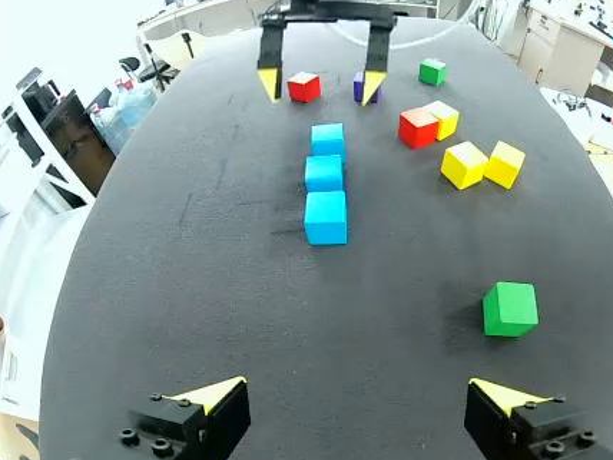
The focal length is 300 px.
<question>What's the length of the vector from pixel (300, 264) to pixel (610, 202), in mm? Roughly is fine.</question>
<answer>368 mm</answer>
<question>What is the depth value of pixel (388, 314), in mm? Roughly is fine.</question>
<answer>202 mm</answer>
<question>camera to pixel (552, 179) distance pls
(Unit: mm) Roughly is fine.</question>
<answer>251 mm</answer>
